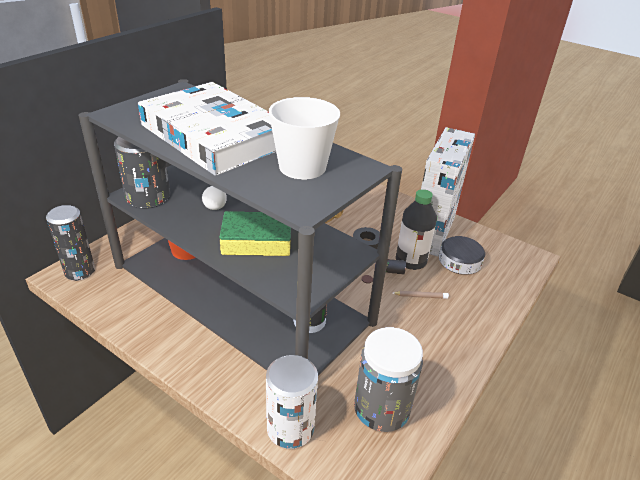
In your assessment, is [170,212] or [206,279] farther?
[206,279]

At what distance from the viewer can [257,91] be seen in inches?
131.51

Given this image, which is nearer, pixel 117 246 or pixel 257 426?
pixel 257 426

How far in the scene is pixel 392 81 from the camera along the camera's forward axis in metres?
3.583

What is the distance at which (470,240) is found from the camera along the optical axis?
1.065 metres

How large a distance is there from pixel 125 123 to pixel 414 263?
568 millimetres

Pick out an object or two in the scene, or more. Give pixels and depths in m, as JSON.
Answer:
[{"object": "bottle", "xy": [417, 231], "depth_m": 0.984}, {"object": "can", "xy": [71, 242], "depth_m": 0.915}]

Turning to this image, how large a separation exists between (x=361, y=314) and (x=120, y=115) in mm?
505

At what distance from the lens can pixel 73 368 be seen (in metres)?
1.403

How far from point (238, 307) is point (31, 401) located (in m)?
0.961

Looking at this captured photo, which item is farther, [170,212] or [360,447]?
[170,212]

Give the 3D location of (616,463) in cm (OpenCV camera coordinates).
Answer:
(80.3, 60.6, 145.6)

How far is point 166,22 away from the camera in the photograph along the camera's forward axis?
4.011 feet

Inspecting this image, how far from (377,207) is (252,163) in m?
0.526

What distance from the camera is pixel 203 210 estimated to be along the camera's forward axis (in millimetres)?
893

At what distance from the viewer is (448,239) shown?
41.90 inches

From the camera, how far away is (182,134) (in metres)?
0.720

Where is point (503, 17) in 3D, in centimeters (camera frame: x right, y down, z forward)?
(53.3, -64.6, 156.1)
